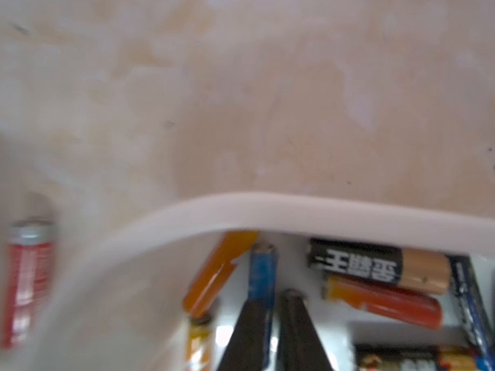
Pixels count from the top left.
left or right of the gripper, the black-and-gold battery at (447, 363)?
Right.
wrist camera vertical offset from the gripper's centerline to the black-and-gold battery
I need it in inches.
0.8 inches down.
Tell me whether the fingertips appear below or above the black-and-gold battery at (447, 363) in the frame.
Above.
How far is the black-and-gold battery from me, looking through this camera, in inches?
About 4.1 inches.
